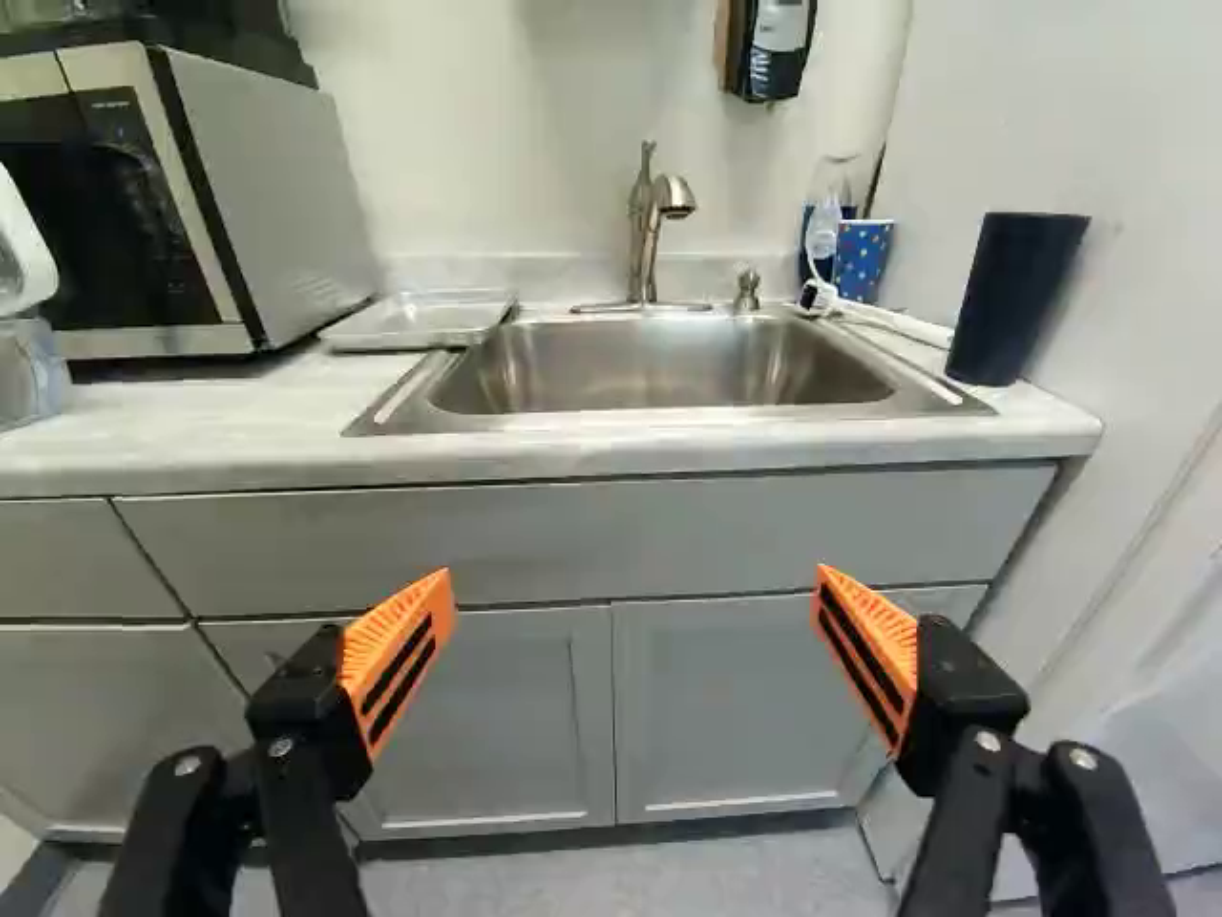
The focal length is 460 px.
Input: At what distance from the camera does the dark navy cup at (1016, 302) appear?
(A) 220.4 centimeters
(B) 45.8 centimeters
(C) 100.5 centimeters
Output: B
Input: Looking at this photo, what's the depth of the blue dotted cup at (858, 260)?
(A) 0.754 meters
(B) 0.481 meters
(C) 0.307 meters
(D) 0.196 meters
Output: A
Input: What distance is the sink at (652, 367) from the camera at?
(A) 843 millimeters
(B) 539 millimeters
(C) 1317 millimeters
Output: A
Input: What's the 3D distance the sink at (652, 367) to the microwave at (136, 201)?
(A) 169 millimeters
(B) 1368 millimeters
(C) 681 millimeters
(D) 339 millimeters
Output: C
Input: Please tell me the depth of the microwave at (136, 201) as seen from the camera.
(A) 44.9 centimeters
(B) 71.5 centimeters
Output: A
